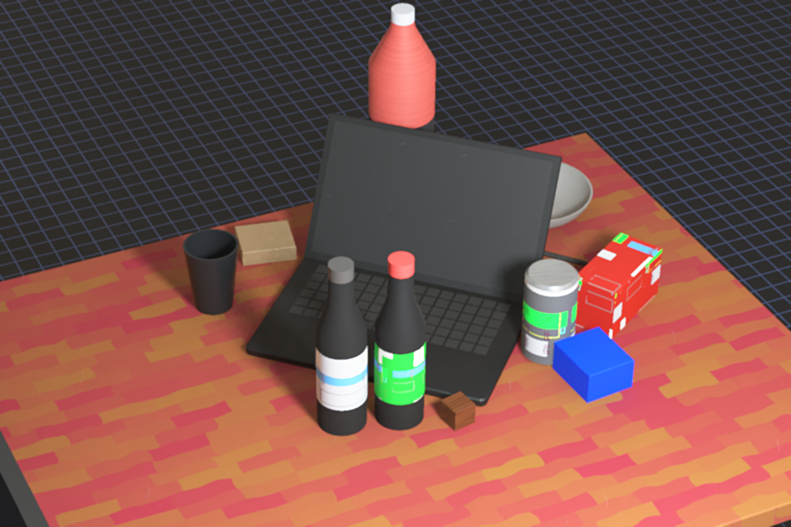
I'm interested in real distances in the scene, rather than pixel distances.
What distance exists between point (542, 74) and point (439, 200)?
6.572ft

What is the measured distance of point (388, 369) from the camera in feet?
8.28

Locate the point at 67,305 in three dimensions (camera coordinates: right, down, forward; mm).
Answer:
(-423, 55, 2773)

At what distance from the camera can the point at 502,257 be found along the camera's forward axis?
2.77m

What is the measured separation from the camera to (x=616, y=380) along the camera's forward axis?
2625 mm

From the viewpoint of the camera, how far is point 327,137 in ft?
9.29

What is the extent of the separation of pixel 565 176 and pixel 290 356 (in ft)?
1.76

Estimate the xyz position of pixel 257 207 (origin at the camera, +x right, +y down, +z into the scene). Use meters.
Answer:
(-0.277, -0.112, 4.310)

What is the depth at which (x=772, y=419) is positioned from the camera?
259.8 cm

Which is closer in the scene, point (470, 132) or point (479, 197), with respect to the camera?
point (479, 197)

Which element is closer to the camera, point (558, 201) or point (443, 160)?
point (443, 160)

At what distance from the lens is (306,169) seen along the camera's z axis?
4.43 meters

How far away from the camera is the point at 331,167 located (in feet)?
9.29

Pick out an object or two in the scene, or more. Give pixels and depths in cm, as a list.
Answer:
- can (548, 308): 262.4 cm
- box (617, 284): 269.9 cm

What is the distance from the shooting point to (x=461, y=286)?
9.152 ft

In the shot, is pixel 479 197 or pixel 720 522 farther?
pixel 479 197

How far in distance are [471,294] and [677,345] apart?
0.27 meters
